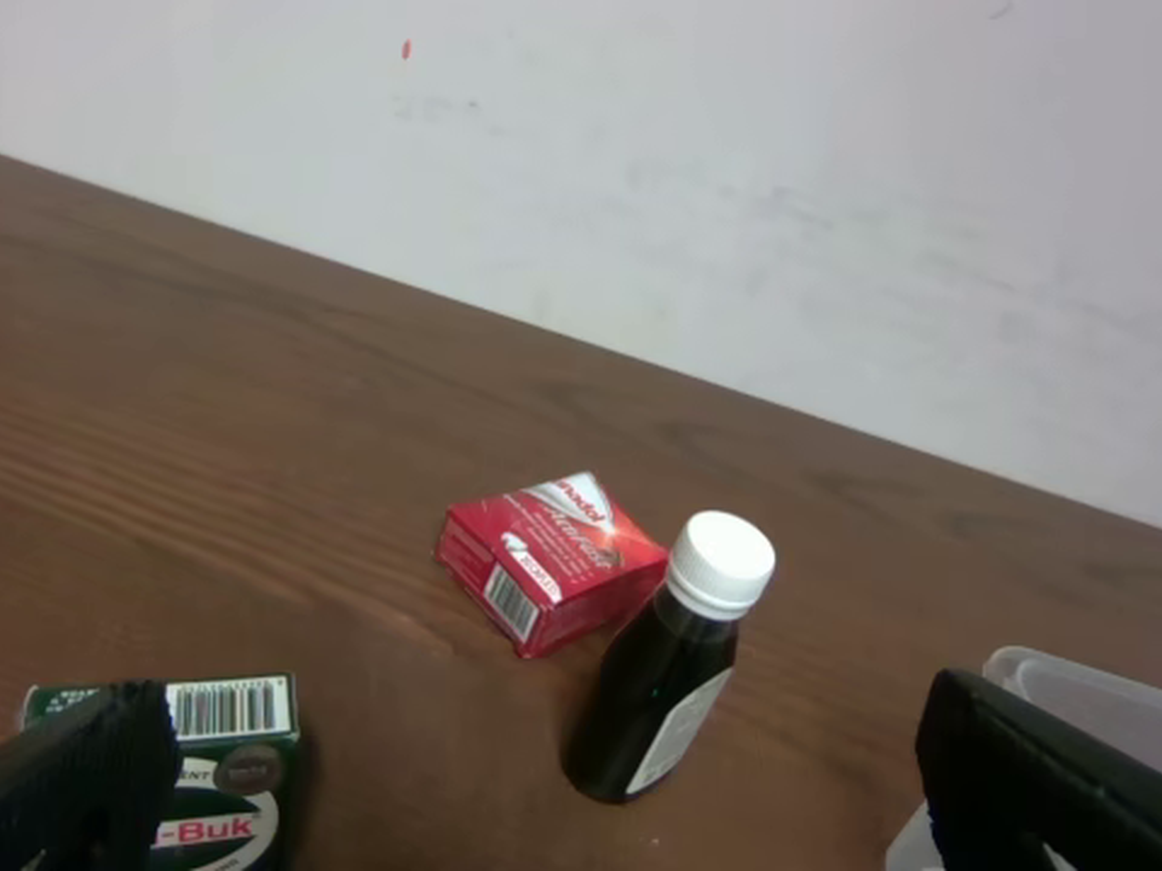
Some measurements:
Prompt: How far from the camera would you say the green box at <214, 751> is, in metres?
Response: Close to 0.201 metres.

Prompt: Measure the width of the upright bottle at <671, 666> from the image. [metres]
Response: Around 0.039 metres, I'd say.

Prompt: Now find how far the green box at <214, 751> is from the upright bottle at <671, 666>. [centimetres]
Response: Straight line: 13.9 centimetres.

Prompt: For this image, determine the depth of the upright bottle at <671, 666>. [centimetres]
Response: 25.6 centimetres, roughly.

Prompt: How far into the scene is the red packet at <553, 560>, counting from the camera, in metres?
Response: 0.333 metres or so.

